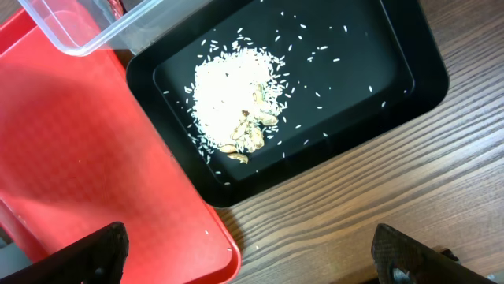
How far does the black tray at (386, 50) sit to either side of the jaws? Use m.
Answer:
right 0.139 m
In the wrist camera image, does the gripper need to move up or down to point straight at the black tray?
Answer:
up
What's the forward offset of the black tray from the fingertips along the tool axis? Use m.
Answer:
~0.204 m
